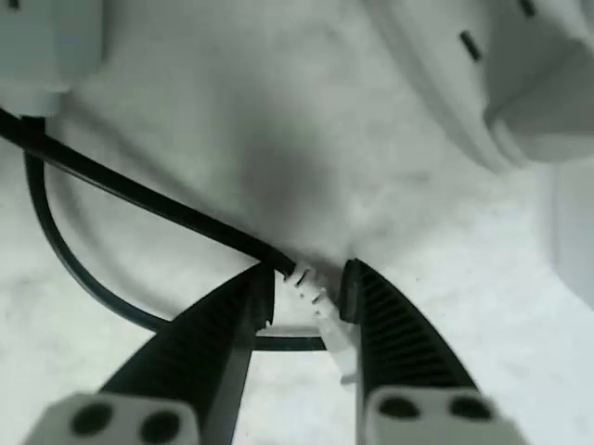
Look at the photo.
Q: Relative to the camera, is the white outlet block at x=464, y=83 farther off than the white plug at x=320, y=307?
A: No.
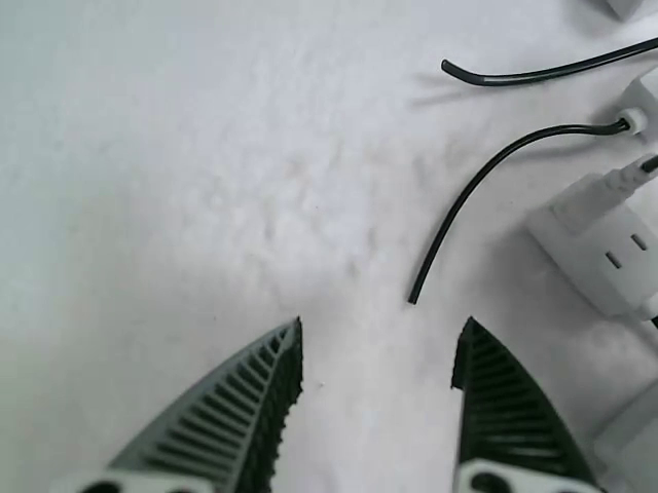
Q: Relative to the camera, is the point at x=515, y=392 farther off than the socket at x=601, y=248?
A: No.
